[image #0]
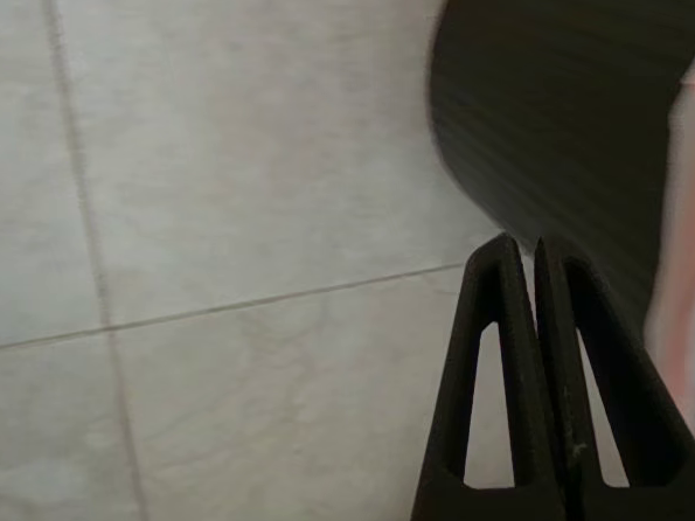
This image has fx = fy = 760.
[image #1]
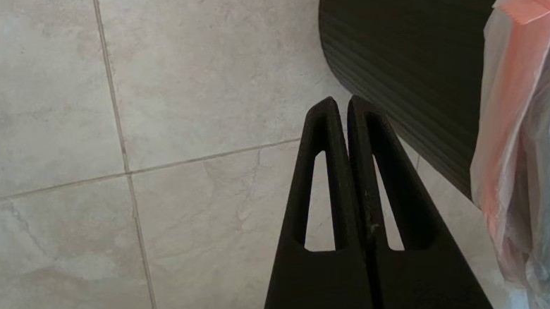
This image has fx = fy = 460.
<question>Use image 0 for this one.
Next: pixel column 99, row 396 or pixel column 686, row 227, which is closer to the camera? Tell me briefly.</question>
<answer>Pretty sure it's pixel column 686, row 227.</answer>
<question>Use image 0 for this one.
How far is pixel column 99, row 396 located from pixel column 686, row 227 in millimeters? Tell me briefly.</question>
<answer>Looks like 326mm.</answer>
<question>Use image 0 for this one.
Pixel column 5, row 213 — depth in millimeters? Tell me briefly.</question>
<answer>It's 363mm away.</answer>
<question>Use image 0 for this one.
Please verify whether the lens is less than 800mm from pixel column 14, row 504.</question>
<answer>Yep</answer>
